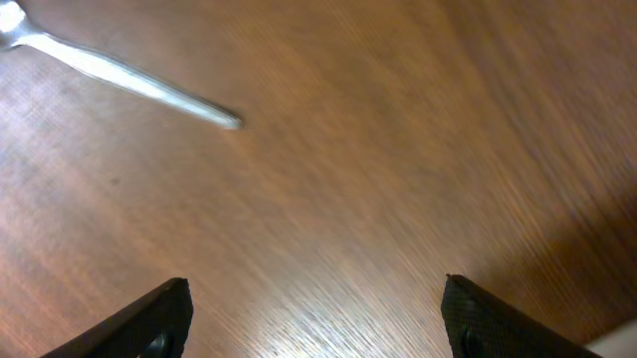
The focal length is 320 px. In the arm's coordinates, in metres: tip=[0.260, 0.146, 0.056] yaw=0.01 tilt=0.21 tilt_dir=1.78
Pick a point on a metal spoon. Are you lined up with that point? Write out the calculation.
Metal spoon: pixel (94, 64)
Spot straight below the gripper: (323, 215)
Gap right in the picture ~ -0.104 m
Gap up in the picture ~ 0.069 m
Picture right, in the arm's axes = (cos(yaw), sin(yaw)) = (cos(0.01), sin(0.01)) = (1.000, 0.010)
Picture up, in the arm's axes = (-sin(yaw), cos(yaw)) = (-0.010, 1.000)
Move = gap right * picture right + gap up * picture up = -0.104 * (1.000, 0.010) + 0.069 * (-0.010, 1.000) = (-0.105, 0.068) m
New position = tip + move = (0.260, 0.146) + (-0.105, 0.068) = (0.155, 0.214) m
Distance to move = sqrt((-0.105)**2 + 0.068**2) = 0.125 m
Lined up (within 0.02 m)? 0.125 >= 0.02, so no
